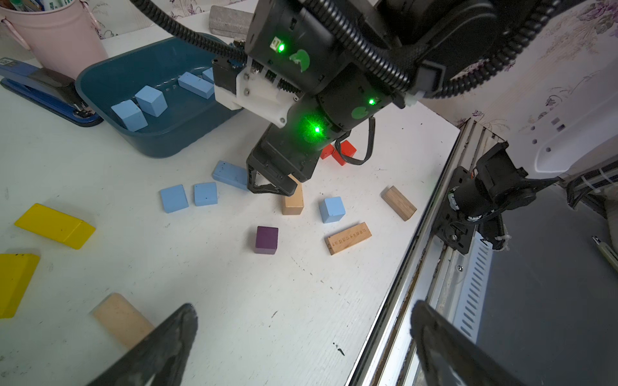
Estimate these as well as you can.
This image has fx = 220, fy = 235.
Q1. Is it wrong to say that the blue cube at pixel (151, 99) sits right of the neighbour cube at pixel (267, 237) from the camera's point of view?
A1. yes

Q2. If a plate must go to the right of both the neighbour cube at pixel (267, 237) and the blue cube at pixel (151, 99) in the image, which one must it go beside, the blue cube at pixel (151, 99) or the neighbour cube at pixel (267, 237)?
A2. the neighbour cube

